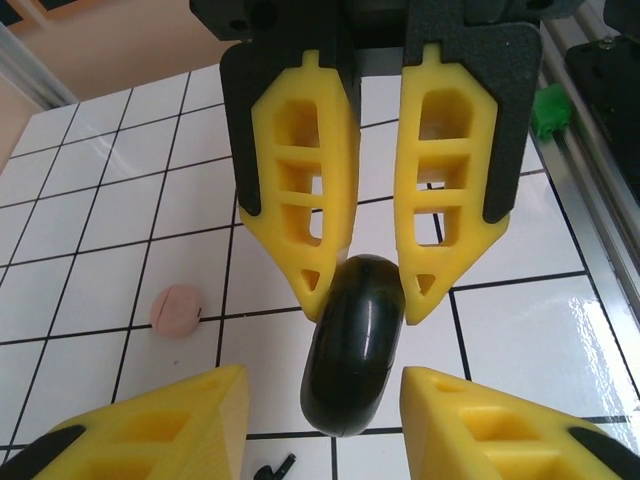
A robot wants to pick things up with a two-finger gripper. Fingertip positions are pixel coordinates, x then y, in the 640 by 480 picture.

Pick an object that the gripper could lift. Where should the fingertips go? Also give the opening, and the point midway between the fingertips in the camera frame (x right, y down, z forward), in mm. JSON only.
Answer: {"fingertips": [[157, 345], [202, 279]], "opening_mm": 71, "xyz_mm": [-129, 65, 370]}

